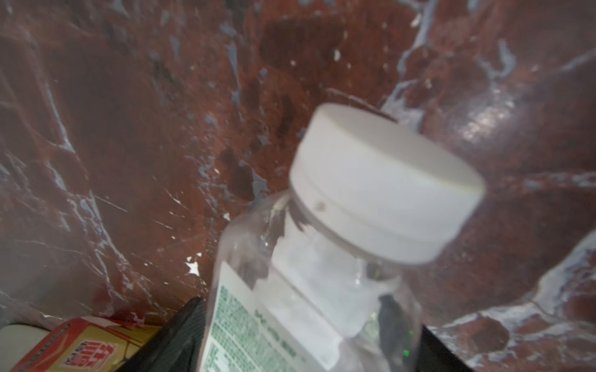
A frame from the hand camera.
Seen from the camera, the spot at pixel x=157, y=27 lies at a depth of 7.7 centimetres.
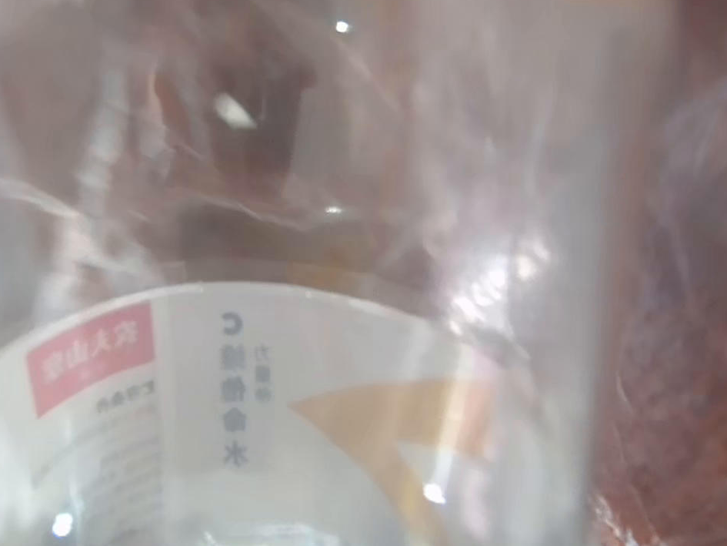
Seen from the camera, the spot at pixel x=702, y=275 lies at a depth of 13.3 centimetres.
